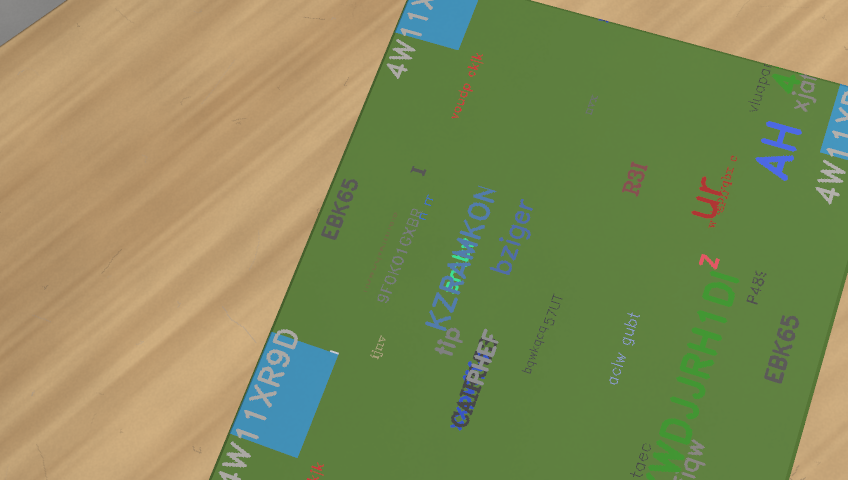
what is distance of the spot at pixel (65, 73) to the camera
~40.7cm
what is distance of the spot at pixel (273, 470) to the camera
~25.9cm
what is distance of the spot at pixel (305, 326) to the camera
~26.8cm
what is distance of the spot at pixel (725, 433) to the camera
~25.1cm
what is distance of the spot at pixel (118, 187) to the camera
~39.1cm
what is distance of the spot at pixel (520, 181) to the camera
~27.3cm
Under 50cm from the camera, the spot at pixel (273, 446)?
yes
